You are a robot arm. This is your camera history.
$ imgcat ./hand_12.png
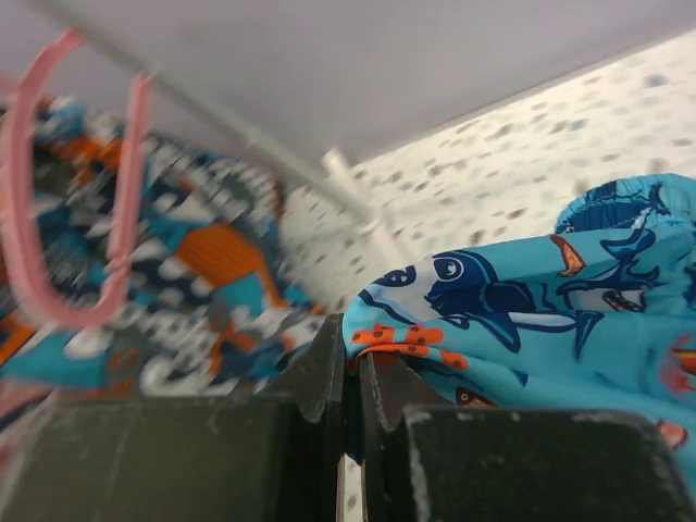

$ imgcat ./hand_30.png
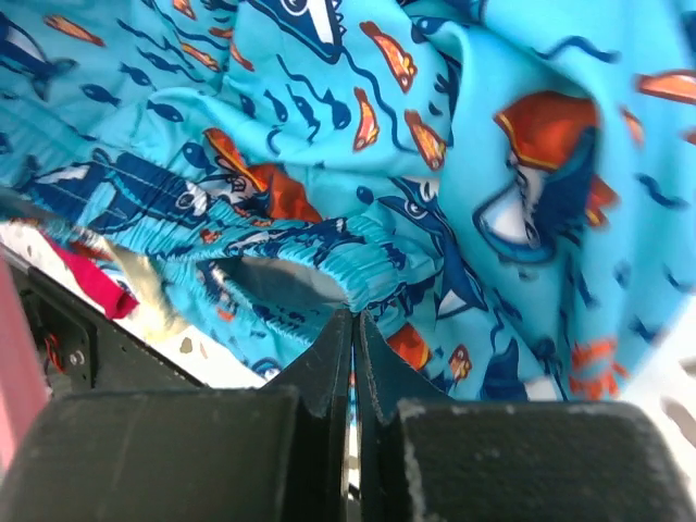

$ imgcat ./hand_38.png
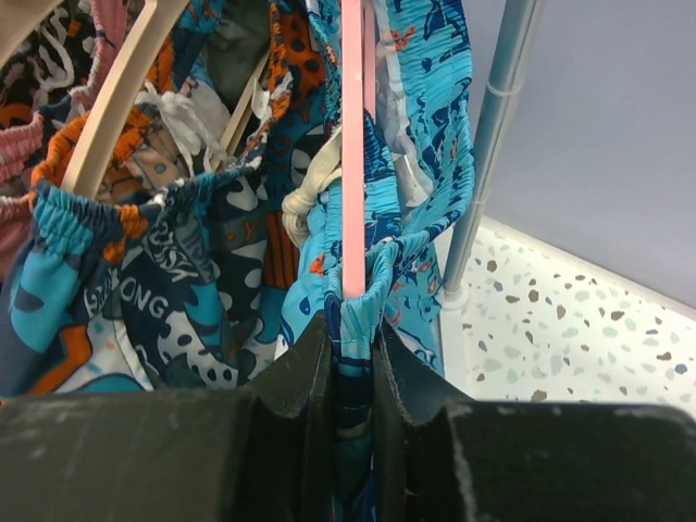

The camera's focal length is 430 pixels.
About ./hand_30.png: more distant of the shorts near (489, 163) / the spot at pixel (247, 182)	the spot at pixel (247, 182)
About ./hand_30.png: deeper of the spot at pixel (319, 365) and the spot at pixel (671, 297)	the spot at pixel (671, 297)
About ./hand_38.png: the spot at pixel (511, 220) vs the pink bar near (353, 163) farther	the spot at pixel (511, 220)
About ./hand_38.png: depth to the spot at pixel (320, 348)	11 centimetres
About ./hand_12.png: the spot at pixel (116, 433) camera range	3 centimetres
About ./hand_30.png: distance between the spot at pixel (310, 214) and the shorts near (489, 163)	10 centimetres
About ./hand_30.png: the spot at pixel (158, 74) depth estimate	20 centimetres
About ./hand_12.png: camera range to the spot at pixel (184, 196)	57 centimetres
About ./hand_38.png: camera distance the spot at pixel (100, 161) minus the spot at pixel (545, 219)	-41 centimetres
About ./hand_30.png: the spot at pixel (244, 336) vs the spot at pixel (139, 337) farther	the spot at pixel (139, 337)
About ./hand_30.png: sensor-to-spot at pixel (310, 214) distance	20 centimetres
